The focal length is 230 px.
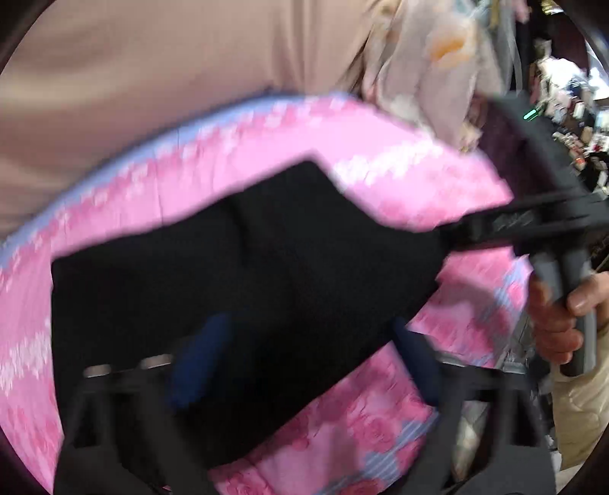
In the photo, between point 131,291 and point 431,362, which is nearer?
point 431,362

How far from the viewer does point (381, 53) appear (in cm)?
41.9

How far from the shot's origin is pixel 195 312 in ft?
0.440

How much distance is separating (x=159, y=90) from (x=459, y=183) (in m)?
0.558

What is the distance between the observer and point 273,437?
0.112m

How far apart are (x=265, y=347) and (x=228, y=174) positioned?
0.871 feet

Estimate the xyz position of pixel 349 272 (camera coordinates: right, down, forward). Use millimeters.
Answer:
(29, 16, 147)

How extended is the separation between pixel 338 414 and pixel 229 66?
572 millimetres

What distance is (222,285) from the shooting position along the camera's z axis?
0.146m

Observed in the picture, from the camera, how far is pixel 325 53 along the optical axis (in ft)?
1.424

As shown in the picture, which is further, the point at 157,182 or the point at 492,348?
the point at 157,182

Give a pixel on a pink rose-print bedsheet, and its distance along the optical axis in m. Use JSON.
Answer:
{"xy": [228, 152], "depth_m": 0.363}

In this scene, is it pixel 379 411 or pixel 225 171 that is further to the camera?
pixel 225 171

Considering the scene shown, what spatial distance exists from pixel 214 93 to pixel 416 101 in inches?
19.21

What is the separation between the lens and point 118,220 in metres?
0.261

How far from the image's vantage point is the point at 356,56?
1.564 feet

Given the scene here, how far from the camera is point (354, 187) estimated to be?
0.287 metres

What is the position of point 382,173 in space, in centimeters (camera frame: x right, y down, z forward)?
(11.2, -10.6, 31.2)
